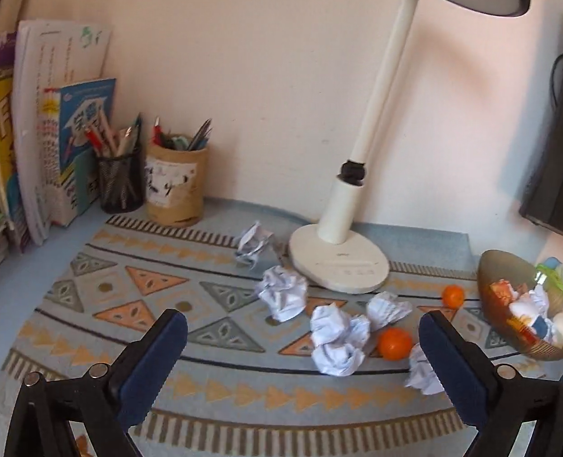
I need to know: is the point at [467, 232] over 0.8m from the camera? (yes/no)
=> No
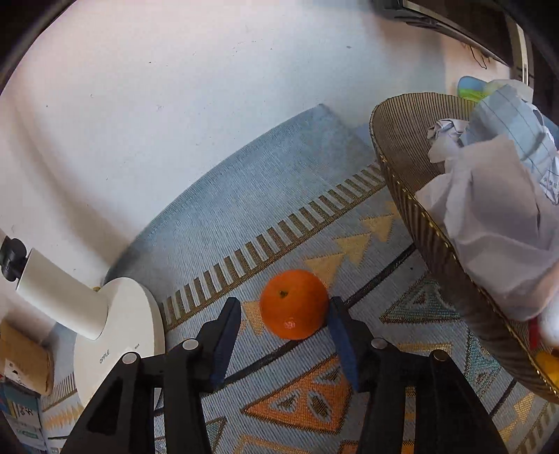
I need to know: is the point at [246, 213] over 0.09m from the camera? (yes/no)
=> Yes
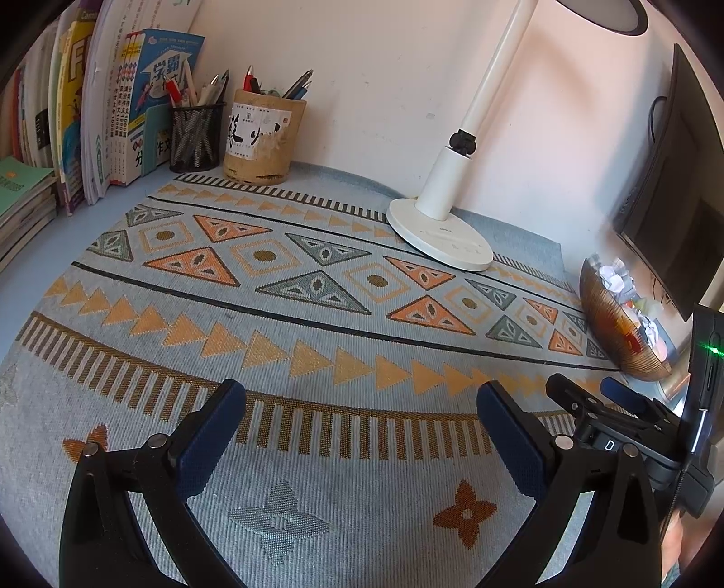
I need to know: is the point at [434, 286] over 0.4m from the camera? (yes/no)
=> No
